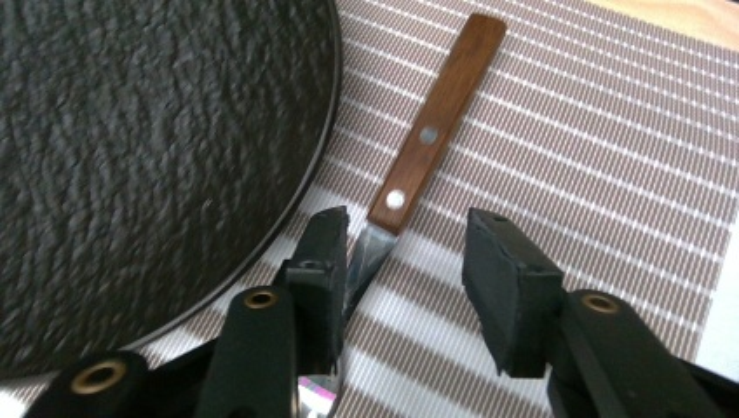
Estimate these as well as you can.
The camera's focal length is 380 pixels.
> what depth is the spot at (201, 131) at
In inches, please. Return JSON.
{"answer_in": 5.8}
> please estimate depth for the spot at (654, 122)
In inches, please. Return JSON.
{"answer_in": 5.8}
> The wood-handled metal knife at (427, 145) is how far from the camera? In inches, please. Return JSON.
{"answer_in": 5.5}
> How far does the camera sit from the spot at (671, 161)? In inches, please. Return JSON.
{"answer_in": 5.6}
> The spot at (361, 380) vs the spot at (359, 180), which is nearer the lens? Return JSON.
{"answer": "spot at (361, 380)"}
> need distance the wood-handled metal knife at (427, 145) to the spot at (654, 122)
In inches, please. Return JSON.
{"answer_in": 3.6}
